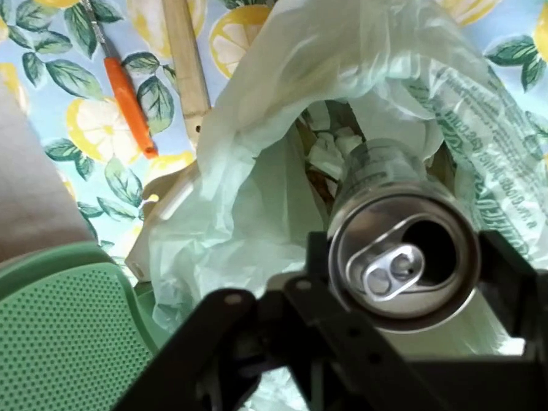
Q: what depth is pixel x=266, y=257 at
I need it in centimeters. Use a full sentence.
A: Pixel x=266, y=257 has a depth from the camera of 29.2 centimeters.
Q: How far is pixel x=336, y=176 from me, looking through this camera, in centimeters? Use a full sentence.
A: The picture puts pixel x=336, y=176 at a depth of 40.0 centimeters.
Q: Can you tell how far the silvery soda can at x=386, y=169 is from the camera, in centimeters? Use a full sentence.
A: The estimated depth of the silvery soda can at x=386, y=169 from the camera is 17.7 centimeters.
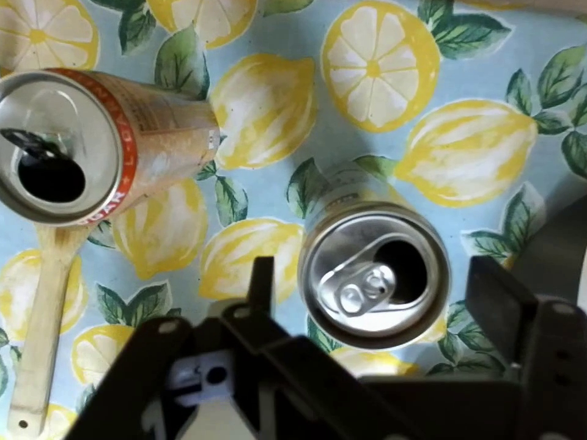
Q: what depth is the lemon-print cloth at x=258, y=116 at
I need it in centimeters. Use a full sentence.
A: The lemon-print cloth at x=258, y=116 has a depth from the camera of 30.2 centimeters.
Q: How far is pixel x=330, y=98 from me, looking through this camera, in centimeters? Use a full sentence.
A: The picture puts pixel x=330, y=98 at a depth of 29.7 centimeters.
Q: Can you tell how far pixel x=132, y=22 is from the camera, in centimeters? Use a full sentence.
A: The estimated depth of pixel x=132, y=22 from the camera is 29.2 centimeters.
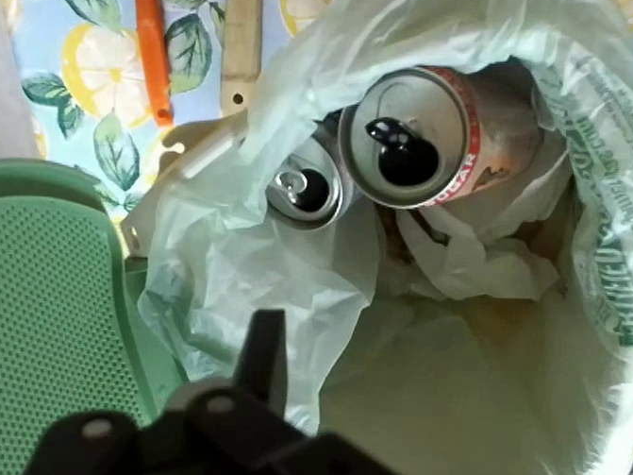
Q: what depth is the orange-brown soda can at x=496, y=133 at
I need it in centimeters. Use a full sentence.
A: The orange-brown soda can at x=496, y=133 has a depth from the camera of 28.5 centimeters.
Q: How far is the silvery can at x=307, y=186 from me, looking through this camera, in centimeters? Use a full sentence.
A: The picture puts the silvery can at x=307, y=186 at a depth of 31.7 centimeters.
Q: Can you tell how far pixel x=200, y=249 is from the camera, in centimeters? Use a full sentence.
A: The estimated depth of pixel x=200, y=249 from the camera is 27.6 centimeters.
